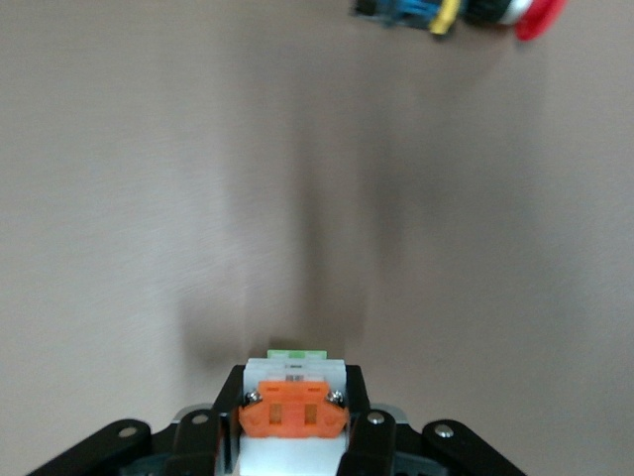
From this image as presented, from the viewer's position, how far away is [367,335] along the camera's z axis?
0.569 ft

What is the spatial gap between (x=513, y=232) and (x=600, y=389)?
8.9cm

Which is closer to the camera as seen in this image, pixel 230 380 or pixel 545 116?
pixel 230 380

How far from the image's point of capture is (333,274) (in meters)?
0.17

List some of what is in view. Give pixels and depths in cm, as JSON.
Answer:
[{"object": "whitish-grey switch", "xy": [293, 456], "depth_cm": 12.3}]

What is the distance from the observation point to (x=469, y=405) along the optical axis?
0.587ft

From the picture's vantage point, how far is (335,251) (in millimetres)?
170

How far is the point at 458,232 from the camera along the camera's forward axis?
0.17 metres

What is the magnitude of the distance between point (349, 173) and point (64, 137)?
121 millimetres

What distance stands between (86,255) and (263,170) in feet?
0.28

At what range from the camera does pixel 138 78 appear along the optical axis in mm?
159

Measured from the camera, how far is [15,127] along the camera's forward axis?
15.6 centimetres

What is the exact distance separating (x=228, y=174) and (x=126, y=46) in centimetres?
6.7

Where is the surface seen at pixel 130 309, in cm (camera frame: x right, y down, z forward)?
(-8.3, 3.0, 16.8)

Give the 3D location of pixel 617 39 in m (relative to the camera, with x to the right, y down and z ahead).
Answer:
(0.132, -0.090, 0.170)

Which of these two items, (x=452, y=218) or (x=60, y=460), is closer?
(x=60, y=460)

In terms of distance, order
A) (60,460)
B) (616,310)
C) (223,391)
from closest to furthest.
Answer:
(60,460), (223,391), (616,310)

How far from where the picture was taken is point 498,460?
9.6 cm
